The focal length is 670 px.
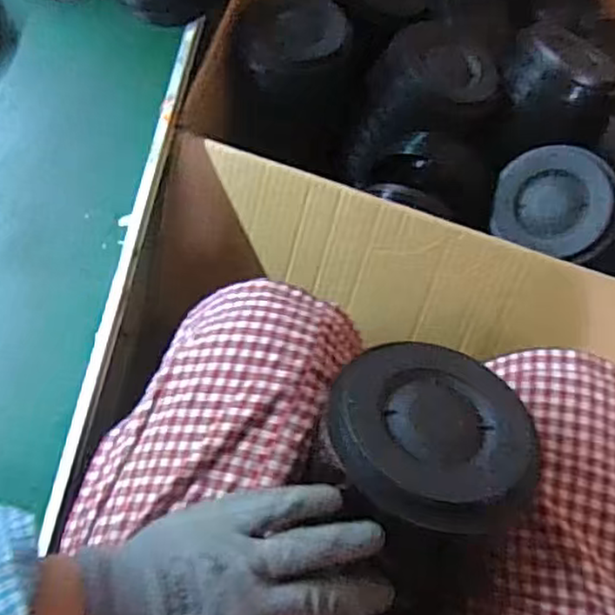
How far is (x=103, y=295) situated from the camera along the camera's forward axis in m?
0.561

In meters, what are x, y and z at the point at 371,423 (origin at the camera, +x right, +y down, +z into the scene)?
(0.036, 0.065, 0.381)

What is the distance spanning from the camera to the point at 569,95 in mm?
688

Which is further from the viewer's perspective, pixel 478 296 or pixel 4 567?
pixel 478 296

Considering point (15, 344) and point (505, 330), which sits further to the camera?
point (505, 330)

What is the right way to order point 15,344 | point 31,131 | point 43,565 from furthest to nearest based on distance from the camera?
1. point 31,131
2. point 15,344
3. point 43,565

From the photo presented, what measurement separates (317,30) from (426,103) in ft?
0.460

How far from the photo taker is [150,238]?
0.711 m

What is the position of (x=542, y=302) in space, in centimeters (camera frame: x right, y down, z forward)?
(21.2, -0.5, 60.8)

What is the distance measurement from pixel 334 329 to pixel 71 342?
21.9cm

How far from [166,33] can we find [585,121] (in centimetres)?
43.9

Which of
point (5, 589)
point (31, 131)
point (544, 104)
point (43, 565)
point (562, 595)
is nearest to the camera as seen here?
point (5, 589)

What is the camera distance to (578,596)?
40.5cm

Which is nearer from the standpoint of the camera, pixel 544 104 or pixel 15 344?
pixel 15 344

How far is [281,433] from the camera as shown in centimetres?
44.1

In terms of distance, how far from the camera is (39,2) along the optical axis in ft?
2.168

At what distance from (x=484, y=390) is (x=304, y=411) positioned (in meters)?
0.118

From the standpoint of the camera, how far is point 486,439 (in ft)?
1.281

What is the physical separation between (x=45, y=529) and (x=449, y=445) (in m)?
0.311

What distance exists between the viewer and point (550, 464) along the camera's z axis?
1.440ft

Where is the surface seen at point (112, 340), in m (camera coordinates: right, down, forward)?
(-0.162, 0.027, 0.557)

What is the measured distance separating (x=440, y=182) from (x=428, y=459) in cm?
38.3

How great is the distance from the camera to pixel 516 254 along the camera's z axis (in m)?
0.599
